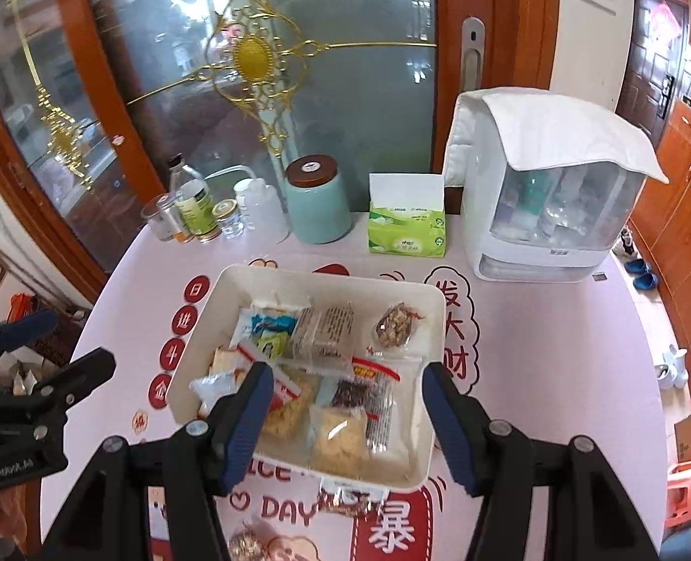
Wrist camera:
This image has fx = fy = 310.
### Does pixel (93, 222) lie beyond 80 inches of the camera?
No

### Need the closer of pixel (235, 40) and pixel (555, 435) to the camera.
pixel (555, 435)

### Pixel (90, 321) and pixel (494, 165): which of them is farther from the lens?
pixel (90, 321)

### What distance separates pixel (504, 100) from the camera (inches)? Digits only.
10

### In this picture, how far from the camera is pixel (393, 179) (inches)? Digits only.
19

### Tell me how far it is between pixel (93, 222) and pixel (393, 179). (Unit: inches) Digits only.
42

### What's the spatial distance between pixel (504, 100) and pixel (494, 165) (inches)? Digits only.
3

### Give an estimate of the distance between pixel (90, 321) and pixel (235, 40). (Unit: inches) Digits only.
25

